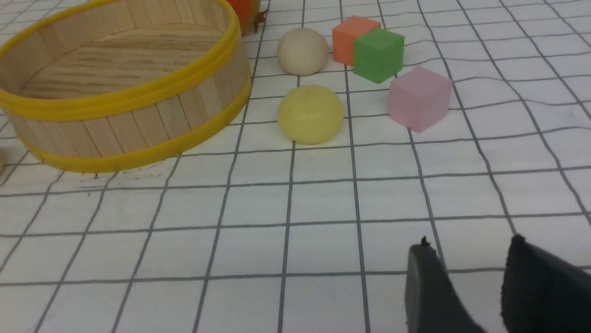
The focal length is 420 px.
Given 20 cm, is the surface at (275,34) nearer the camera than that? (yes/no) no
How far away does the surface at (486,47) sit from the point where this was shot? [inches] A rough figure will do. 17 in
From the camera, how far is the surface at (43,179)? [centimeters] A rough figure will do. 35 cm
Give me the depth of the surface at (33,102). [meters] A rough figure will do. 0.31 m
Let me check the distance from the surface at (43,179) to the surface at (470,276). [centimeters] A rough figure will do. 34 cm
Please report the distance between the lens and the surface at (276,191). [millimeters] 312 mm
